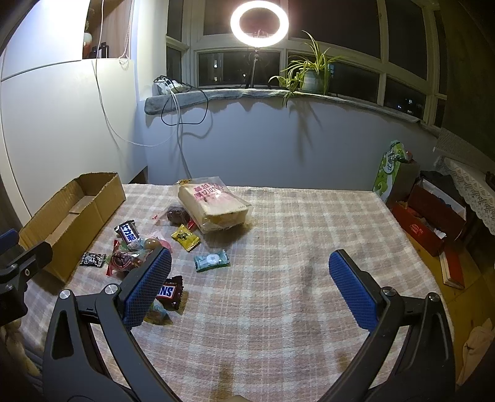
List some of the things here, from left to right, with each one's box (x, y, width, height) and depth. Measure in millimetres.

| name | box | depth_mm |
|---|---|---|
| red plastic snack package | [106, 240, 44, 37] | 198 |
| brown candy bar | [114, 220, 27, 31] | 268 |
| brown candy bar | [156, 276, 27, 34] | 186 |
| yellow wrapped candy | [171, 225, 29, 27] | 279 |
| packaged bread loaf | [177, 177, 74, 56] | 274 |
| blue wrapped candy | [194, 250, 36, 22] | 252 |
| green potted plant | [269, 31, 73, 75] | 609 |
| cardboard box | [374, 160, 46, 46] | 677 |

